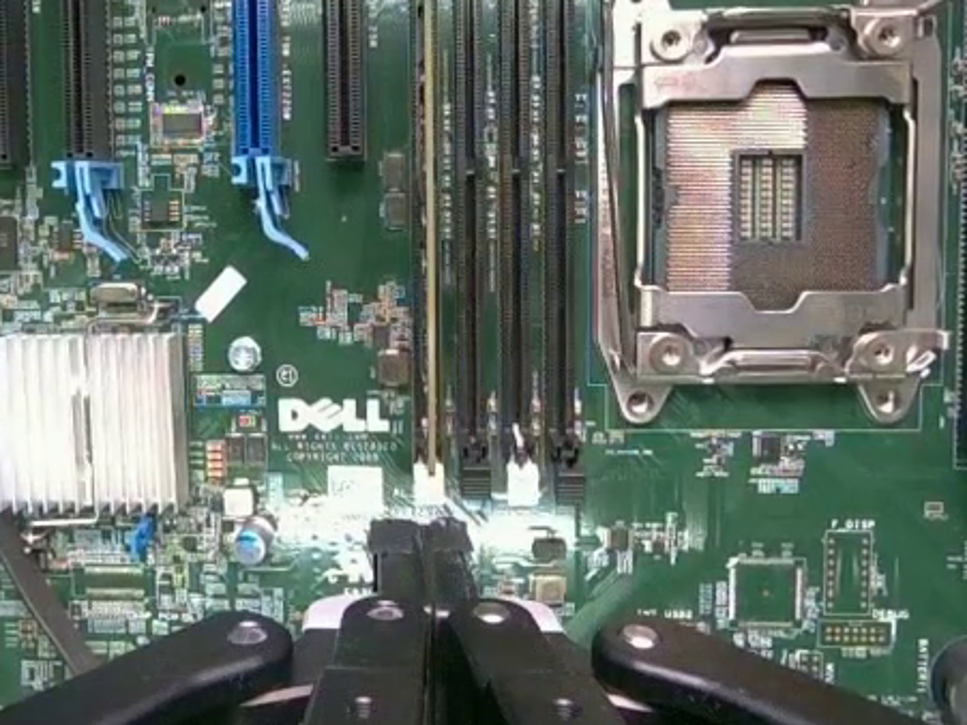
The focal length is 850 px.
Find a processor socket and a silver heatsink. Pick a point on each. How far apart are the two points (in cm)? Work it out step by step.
Processor socket: pixel (772, 134), depth ≈ 18.8 cm
Silver heatsink: pixel (91, 438), depth ≈ 19.5 cm
Gap across the image ≈ 17.0 cm
Depth gap = 19.5 − 18.8 = 0.7 cm
Distance = √(gap across the image² + depth gap²) = √(17.0² + 0.7²) = 17.0 cm
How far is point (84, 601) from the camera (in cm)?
20.8
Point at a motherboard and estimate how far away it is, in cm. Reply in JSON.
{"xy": [468, 134], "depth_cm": 19.3}
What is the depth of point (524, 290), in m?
0.194
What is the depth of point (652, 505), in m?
0.197
